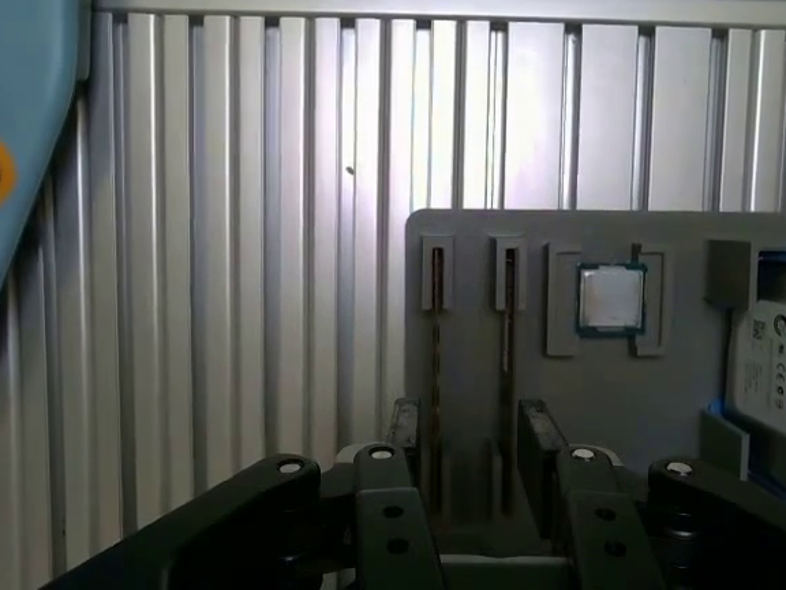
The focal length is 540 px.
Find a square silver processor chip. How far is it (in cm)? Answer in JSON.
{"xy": [610, 288], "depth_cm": 27.3}
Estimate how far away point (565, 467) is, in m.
0.109
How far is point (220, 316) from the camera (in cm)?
29.2
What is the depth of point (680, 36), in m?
0.284
